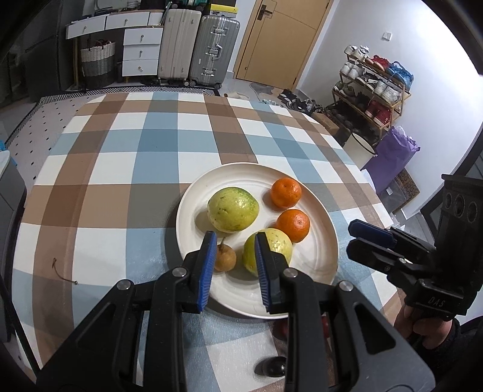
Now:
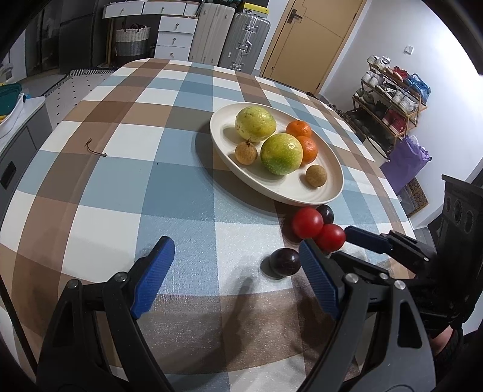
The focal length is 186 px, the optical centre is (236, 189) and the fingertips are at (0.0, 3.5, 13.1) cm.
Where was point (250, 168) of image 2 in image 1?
[230, 272]
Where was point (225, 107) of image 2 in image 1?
[196, 183]
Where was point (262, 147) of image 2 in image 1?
[243, 253]
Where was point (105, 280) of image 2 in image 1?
out of view
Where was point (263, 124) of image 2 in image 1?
[242, 220]
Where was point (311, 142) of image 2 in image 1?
[302, 215]
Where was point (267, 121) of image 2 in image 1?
[247, 214]
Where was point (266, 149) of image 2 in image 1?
[248, 263]
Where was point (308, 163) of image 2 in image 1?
[299, 241]
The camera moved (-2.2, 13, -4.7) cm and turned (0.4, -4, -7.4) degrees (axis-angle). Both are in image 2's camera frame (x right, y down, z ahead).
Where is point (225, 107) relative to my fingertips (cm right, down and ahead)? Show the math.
In image 1: (196, 183)
Lens distortion: too large to triangulate
Estimated depth ≈ 29.5 cm
Right of the camera ≈ -1.8 cm
Down from the camera ≈ -13.9 cm
Offset = (right, down, depth) − fingertips = (-1.8, -13.9, 29.5) − (0.0, 3.5, 13.1) = (-1.8, -17.4, 16.4) cm
Between the fingers? no
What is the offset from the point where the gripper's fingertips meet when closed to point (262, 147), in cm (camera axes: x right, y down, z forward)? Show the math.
In image 1: (243, 253)
Lens distortion: small
Corrected for the turn = (243, 253) rotated by (-0.4, 4, 7.4) degrees = (248, 256)
Parallax in y = 256 − 147 = 109 px
Pixels from centre = 256 − 189 = 67 px
Depth = (focal length × move down − pixels from centre × move ahead) ÷ parallax = (186 × 13 − 67 × (-4.7)) ÷ 109 = (2418 − (-314.9)) ÷ 109 = 2732.9 ÷ 109 = 25.1 cm
Right of the camera = (x − centre x) × depth ÷ focal length = (262 − 236) × 25.1 ÷ 186 = 3.5 cm
Down from the camera = (y − centre y) × depth ÷ focal length = (147 − 189) × 25.1 ÷ 186 = -5.7 cm
Offset = (right, down, depth) − fingertips = (3.5, -5.7, 25.1) − (0.0, 3.5, 13.1) = (3.5, -9.2, 12.0) cm
Between the fingers? no
